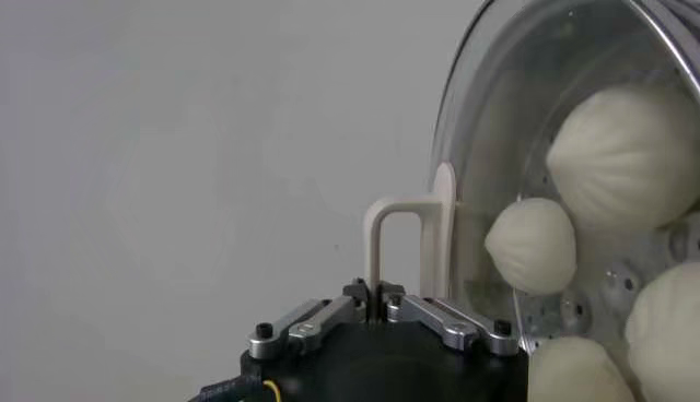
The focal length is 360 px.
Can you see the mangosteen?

No

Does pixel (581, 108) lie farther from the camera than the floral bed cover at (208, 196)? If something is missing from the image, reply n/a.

n/a

Point to a baozi, then give the depth in inches. If something is missing from the image, reply n/a.

(534, 245), 10.3 inches

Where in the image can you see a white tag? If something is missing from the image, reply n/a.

n/a

How far is pixel (412, 258) from where the picture was taken?

Around 20.8 inches

